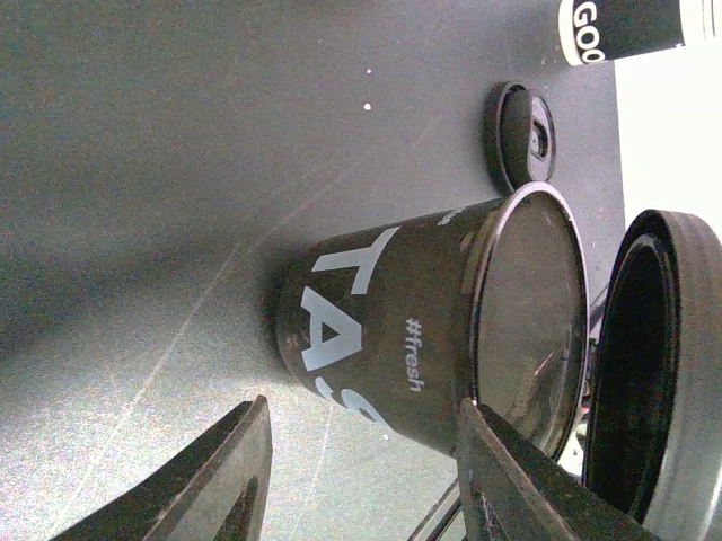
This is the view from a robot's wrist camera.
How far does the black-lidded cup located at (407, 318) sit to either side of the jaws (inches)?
Right 0.4 in
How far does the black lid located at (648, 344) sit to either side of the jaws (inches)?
Right 3.0 in
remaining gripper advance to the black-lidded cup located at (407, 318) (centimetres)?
2.6 cm
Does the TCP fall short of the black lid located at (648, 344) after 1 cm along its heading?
Yes
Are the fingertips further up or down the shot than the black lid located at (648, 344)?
Down
